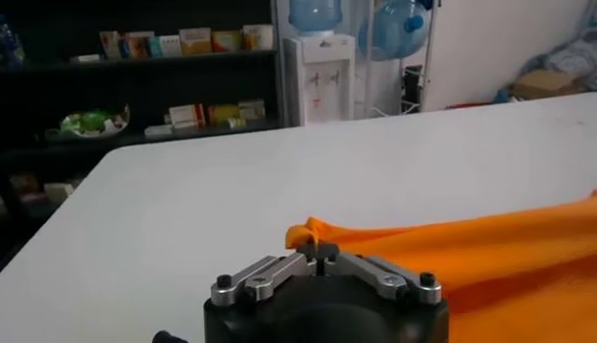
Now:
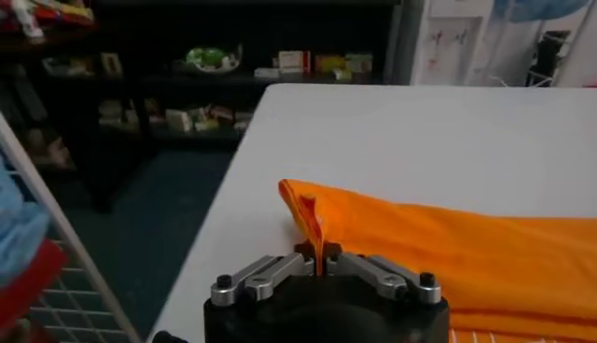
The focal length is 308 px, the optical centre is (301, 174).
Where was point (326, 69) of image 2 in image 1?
[220, 119]
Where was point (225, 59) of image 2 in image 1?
[107, 122]
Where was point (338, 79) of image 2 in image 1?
[231, 128]
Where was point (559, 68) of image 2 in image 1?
[422, 95]
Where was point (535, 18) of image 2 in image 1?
[392, 57]
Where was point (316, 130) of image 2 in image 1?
[146, 193]
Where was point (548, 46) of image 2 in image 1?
[409, 78]
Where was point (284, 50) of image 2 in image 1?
[174, 106]
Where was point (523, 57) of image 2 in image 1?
[394, 89]
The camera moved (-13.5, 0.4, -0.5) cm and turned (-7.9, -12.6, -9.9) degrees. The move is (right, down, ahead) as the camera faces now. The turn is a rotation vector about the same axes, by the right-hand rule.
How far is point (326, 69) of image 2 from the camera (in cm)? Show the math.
In image 1: (220, 119)
Lens distortion: small
Corrected for the turn = (220, 119) rotated by (7.9, 12.6, 9.9) degrees = (302, 69)
Disparity in x = 302 - 326 = -24 px
Pixels from centre = 302 - 301 = 1 px
Depth = (focal length * move right - pixels from centre * move ahead) / disparity = (308 * (-13.5) - 1 * (-0.5)) / (-24) = (-4158 - (-0.5)) / (-24) = -4157.5 / (-24) = 173.2 cm
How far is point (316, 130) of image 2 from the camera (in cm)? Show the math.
In image 1: (146, 193)
Lens distortion: small
Corrected for the turn = (146, 193) rotated by (7.9, 12.6, 9.9) degrees = (225, 131)
Disparity in x = 225 - 316 = -91 px
Pixels from centre = 225 - 301 = -76 px
Depth = (focal length * move right - pixels from centre * move ahead) / disparity = (308 * (-13.5) - (-76) * (-0.5)) / (-91) = (-4158 - 38) / (-91) = -4196 / (-91) = 46.1 cm
